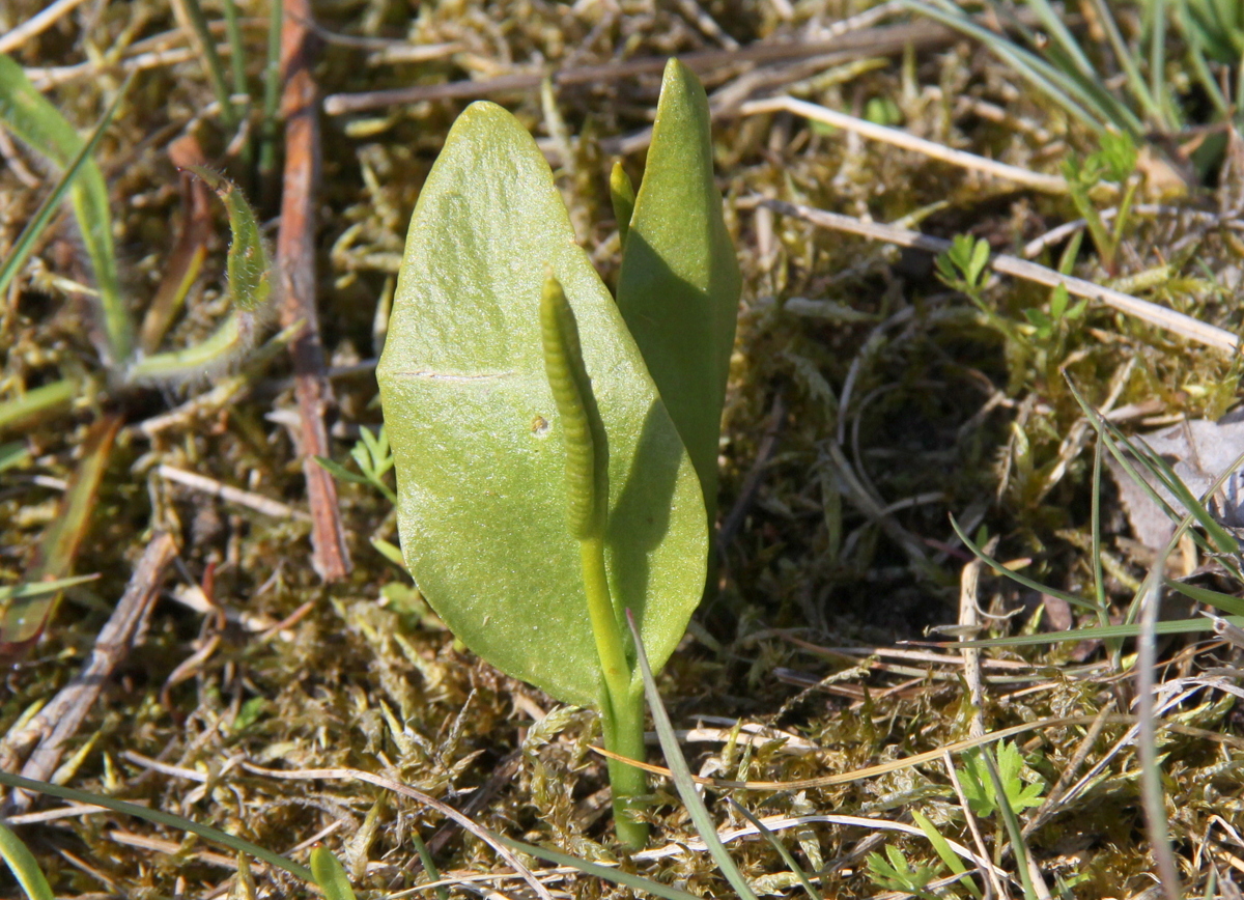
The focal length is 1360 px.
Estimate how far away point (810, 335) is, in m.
0.166
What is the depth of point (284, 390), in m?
0.167
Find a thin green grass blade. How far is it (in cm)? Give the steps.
Location: (1097, 540)
Edge pixels: (1097, 442), (1102, 624)
Apparent size = √((1102 - 1097)² + (624 - 442)²) = 182 px
Real size ≈ 1.6 cm
Distance = focal length × real size / apparent size = 1360 × 1.6 / 182 = 12.0 cm
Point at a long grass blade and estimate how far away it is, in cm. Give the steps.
Location: (1019, 575)
Edge pixels: (951, 527), (1095, 612)
Apparent size = √((1095 - 951)² + (612 - 527)²) = 167 px
Real size ≈ 1.4 cm
Distance = focal length × real size / apparent size = 1360 × 1.4 / 167 = 11.4 cm
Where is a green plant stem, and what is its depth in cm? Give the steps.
Location: (616, 695)
Edge pixels: (593, 535), (639, 846)
Apparent size = √((639 - 593)² + (846 - 535)²) = 314 px
Real size ≈ 2.7 cm
Distance = focal length × real size / apparent size = 1360 × 2.7 / 314 = 11.7 cm
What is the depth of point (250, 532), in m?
0.161
